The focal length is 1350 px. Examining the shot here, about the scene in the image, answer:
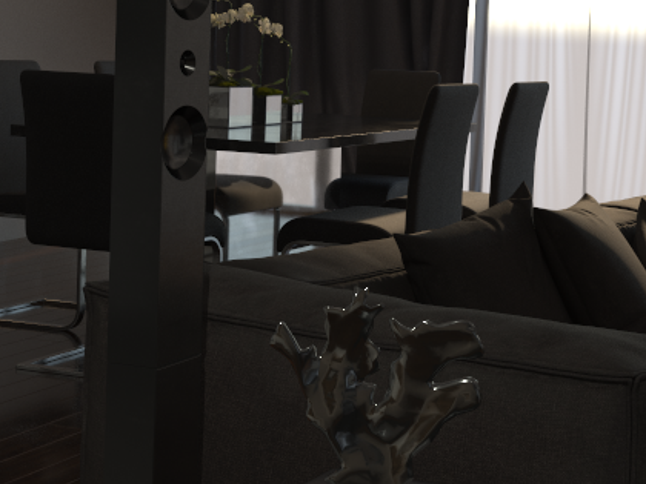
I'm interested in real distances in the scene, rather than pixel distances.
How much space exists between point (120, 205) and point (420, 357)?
509 millimetres

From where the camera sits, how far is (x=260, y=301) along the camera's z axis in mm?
2252

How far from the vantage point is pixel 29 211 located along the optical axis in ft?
15.3

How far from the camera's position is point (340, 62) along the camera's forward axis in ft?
26.2

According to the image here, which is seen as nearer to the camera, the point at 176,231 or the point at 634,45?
the point at 176,231

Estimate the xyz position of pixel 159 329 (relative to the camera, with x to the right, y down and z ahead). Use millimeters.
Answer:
(-196, 105, 1798)

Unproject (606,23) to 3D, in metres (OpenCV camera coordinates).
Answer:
(1.58, -1.23, 7.55)

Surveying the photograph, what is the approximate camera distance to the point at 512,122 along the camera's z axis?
5.17 meters

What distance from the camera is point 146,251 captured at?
1.79 meters

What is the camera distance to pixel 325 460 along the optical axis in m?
2.08

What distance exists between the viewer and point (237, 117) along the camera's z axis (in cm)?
515

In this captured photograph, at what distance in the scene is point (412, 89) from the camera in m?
6.34

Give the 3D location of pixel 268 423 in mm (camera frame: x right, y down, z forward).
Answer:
(-75, 270, 2154)

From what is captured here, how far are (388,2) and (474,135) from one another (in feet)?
3.02

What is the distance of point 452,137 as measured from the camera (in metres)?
4.71

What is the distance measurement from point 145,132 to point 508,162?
3568 mm

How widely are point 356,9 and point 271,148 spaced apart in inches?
143

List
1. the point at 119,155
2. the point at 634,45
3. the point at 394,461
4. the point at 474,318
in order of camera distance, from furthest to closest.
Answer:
the point at 634,45 → the point at 474,318 → the point at 119,155 → the point at 394,461

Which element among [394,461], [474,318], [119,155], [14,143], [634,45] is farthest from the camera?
[634,45]

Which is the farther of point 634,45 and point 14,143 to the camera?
point 634,45

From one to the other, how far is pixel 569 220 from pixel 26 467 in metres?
1.60

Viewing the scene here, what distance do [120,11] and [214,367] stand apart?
68 cm

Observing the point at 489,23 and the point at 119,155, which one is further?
the point at 489,23
